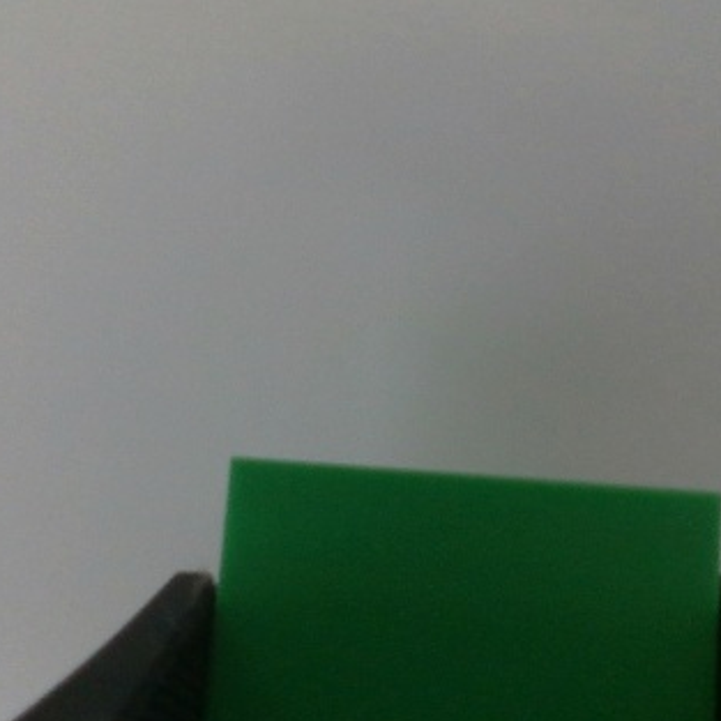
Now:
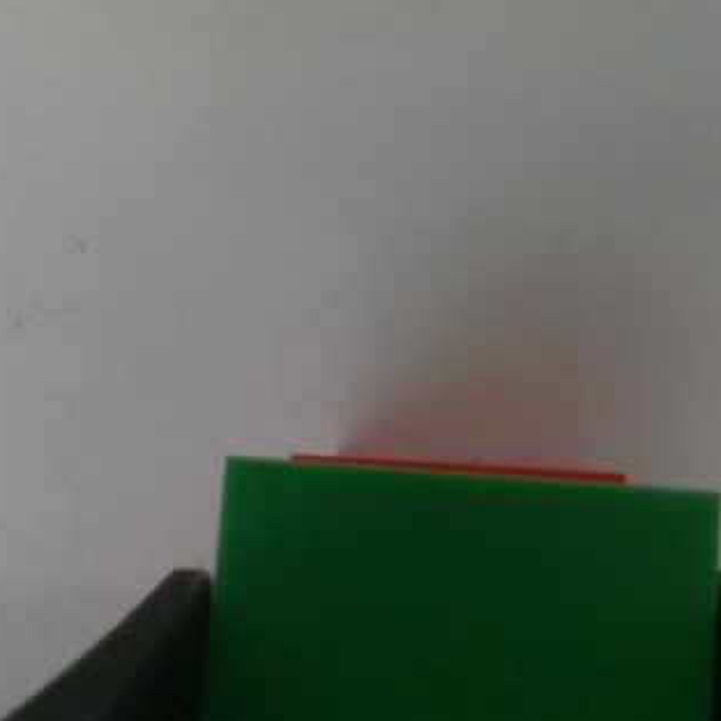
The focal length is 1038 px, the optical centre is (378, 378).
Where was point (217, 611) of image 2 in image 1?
on the gripper
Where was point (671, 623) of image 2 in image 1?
on the gripper
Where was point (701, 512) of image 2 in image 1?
on the gripper
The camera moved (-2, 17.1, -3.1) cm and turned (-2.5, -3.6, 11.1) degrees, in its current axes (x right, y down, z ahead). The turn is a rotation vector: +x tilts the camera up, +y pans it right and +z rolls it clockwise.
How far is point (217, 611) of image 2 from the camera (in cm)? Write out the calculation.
Match in image 1: it moves with the camera, so can't triangulate
Depth by eye ≈ 10.6 cm
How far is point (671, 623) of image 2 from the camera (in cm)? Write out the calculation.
Match in image 1: it moves with the camera, so can't triangulate
Depth by eye ≈ 10.5 cm
